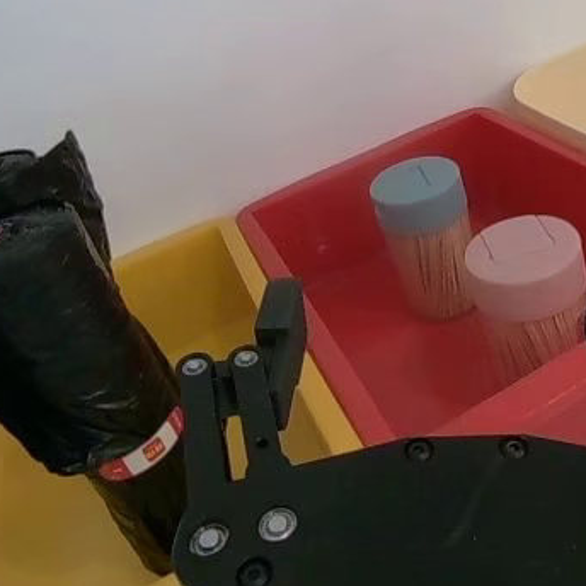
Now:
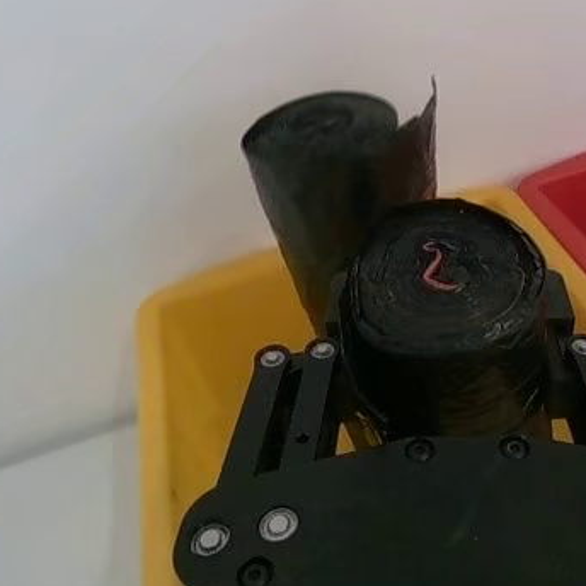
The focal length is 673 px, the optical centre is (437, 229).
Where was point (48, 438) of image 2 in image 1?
out of view
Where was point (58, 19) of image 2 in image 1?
out of view
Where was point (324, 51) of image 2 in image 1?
[25, 127]
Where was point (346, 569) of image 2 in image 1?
on the gripper
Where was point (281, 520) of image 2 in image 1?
on the gripper
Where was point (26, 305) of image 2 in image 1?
out of view
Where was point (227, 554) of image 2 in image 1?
on the gripper
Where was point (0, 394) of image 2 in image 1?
out of view
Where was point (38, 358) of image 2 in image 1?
out of view
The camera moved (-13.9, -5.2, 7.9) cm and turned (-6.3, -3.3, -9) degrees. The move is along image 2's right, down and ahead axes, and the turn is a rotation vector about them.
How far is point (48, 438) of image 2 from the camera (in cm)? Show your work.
Same point in image 1: out of view, so can't triangulate
Depth by eye ≈ 34.6 cm
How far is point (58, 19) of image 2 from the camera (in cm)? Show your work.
Same point in image 1: out of view, so can't triangulate
Depth by eye ≈ 23.7 cm
